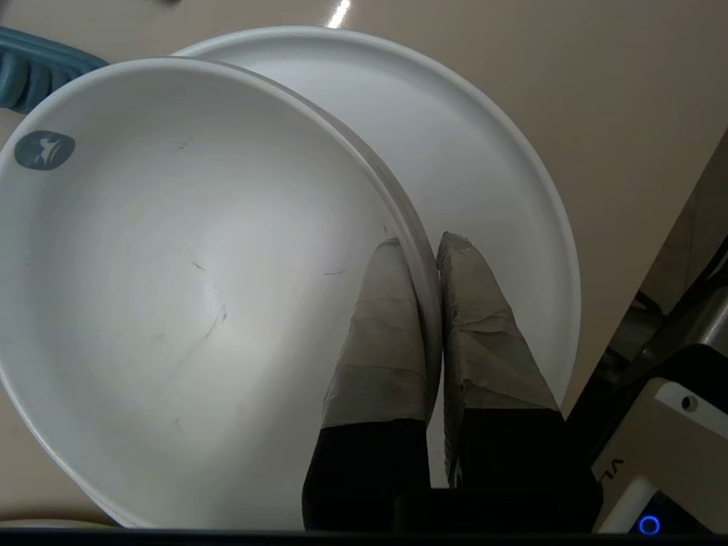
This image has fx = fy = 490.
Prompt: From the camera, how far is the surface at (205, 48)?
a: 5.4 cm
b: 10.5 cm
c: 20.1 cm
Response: c: 20.1 cm

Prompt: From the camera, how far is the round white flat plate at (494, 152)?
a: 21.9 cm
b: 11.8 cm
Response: a: 21.9 cm

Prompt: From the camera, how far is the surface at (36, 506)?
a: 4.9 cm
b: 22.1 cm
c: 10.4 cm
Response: b: 22.1 cm

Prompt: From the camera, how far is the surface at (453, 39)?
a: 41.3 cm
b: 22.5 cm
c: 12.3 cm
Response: b: 22.5 cm

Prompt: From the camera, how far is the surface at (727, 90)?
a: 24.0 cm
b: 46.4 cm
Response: a: 24.0 cm

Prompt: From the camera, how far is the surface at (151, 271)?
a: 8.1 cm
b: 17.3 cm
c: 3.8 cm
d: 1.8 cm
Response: b: 17.3 cm

